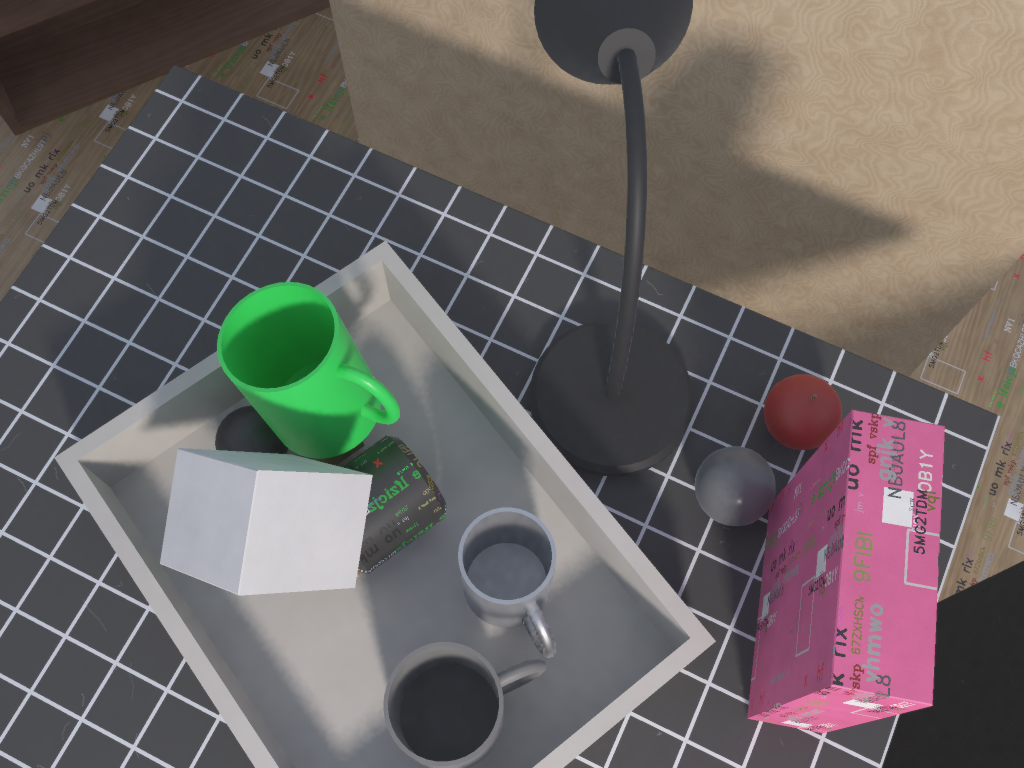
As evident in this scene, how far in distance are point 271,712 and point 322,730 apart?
4.1 centimetres

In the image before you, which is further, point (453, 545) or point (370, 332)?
point (370, 332)

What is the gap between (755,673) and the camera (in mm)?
813

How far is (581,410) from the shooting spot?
884 mm

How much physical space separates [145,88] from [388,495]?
4.575ft

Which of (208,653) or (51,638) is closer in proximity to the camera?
(208,653)

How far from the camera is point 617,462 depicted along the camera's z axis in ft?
2.849

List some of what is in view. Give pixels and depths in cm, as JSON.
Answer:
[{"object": "mug", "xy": [509, 571], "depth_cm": 84.6}]

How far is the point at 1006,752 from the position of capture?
0.991 metres

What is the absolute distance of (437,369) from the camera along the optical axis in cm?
91.3

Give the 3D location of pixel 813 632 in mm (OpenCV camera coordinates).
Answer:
(184, 152, 665)

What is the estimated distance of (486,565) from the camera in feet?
2.782

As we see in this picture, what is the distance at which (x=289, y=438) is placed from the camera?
2.618ft

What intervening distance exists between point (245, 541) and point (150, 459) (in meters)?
0.246

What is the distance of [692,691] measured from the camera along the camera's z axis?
0.821 metres

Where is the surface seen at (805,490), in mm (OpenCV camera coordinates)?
(204, 74, 755)

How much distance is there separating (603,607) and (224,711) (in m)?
0.289

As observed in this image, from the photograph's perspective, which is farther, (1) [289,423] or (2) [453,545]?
(2) [453,545]
